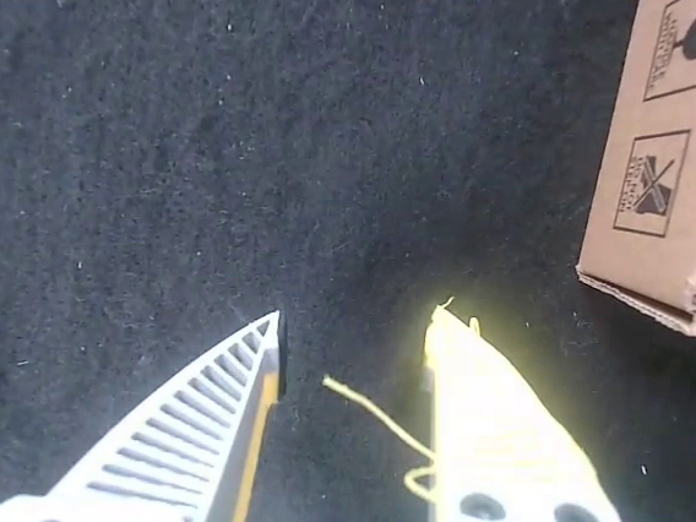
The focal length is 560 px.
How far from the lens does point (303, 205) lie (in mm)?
152

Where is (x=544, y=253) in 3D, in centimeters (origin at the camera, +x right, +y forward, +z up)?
(5.4, 15.5, 0.2)

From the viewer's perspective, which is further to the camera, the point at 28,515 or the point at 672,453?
the point at 672,453

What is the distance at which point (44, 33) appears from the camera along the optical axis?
145 mm

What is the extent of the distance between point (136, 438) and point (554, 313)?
115mm

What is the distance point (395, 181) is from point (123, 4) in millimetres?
85

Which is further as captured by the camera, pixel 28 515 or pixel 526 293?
pixel 526 293

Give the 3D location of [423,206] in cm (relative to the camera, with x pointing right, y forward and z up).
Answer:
(2.1, 15.3, 1.5)

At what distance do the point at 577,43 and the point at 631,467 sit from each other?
0.12 meters

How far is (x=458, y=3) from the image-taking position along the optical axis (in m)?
0.15

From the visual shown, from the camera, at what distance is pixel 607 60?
0.487ft

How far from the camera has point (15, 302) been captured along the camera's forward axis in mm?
155

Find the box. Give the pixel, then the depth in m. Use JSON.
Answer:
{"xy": [683, 150], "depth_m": 0.116}

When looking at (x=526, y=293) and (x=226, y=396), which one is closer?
(x=226, y=396)

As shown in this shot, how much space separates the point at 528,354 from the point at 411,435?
0.133 ft

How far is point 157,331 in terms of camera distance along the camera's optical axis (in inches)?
6.17

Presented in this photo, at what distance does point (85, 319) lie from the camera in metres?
0.16

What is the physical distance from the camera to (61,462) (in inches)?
6.37
